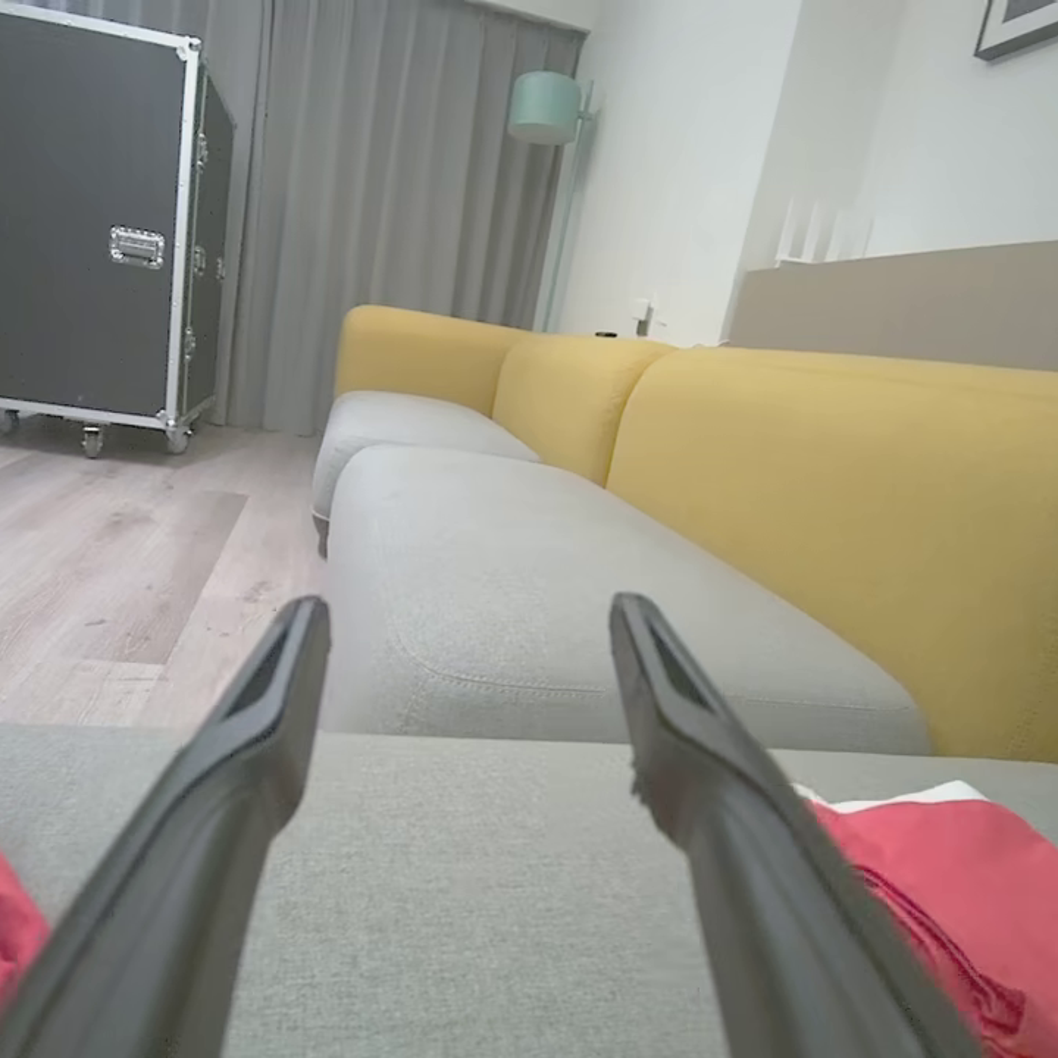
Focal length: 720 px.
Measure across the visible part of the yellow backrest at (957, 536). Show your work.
True span: about 40.4 cm
Edges: (928, 721), (984, 368)
Span in pixels = sqrt((984 - 928)^2 + (721 - 368)^2) = 357 px
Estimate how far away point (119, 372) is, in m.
2.280
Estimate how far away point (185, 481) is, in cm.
227.0
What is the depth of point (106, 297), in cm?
220.7
